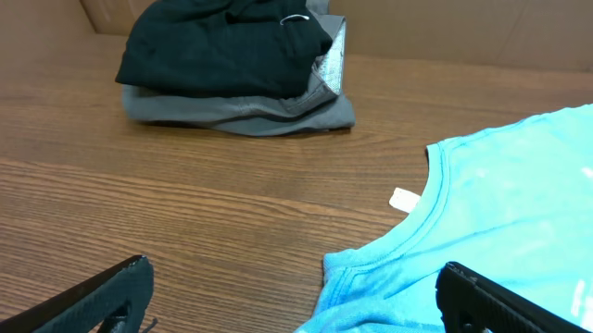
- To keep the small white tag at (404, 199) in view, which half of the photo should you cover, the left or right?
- left
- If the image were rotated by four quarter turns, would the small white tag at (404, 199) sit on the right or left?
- right
